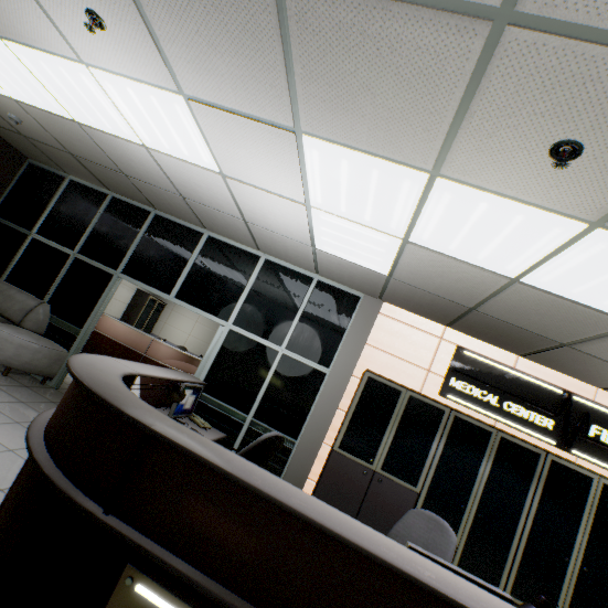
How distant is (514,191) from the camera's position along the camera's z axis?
224cm

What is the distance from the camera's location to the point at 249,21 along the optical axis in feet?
6.33

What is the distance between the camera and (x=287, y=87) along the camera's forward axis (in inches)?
88.5

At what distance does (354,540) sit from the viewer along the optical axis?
4.65 feet

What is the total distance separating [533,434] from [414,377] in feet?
5.18

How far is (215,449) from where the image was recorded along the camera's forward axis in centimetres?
172

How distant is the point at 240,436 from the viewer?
4.91 m

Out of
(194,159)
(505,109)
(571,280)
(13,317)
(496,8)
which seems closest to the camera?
(496,8)

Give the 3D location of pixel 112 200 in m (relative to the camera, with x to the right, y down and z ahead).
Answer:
(-3.41, -1.83, 6.19)

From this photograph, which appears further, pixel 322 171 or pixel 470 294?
pixel 470 294

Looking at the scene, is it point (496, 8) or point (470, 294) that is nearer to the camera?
point (496, 8)

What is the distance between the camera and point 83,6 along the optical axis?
92.3 inches

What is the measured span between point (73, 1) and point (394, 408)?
4.67m

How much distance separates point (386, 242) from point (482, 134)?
1610 mm

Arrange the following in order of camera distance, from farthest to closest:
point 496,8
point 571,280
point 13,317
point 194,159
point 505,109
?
point 13,317 → point 194,159 → point 571,280 → point 505,109 → point 496,8

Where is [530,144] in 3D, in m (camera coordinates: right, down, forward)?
(1.17, -0.83, 1.90)

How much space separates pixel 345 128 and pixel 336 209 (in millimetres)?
1045

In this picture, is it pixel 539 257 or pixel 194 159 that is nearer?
pixel 539 257

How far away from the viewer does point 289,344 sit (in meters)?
5.24

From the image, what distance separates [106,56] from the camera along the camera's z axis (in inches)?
108

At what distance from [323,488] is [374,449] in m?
0.76

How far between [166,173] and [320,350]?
313cm

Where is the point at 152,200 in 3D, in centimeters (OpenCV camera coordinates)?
(-242, -165, 559)
